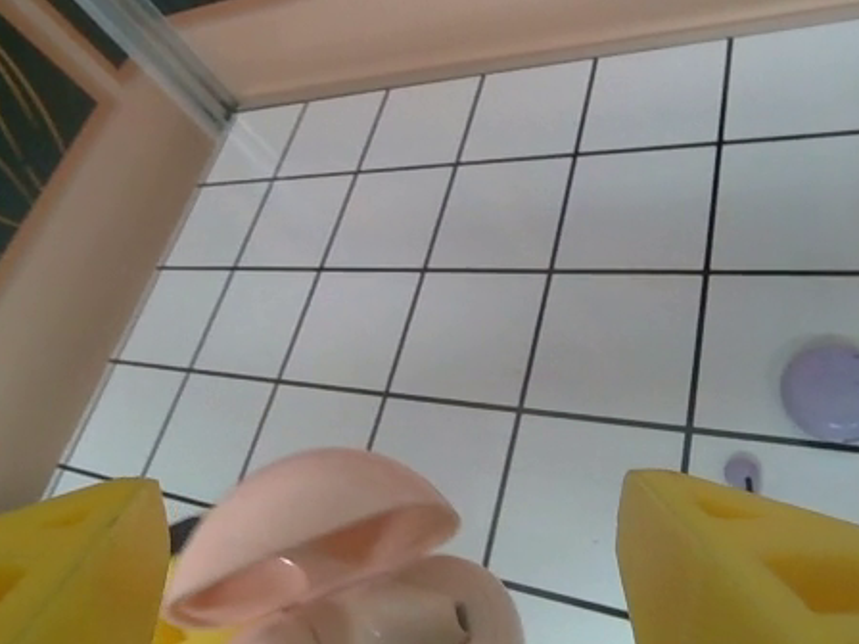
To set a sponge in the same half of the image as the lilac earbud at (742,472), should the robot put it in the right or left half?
right
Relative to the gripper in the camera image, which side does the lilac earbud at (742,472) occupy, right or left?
right
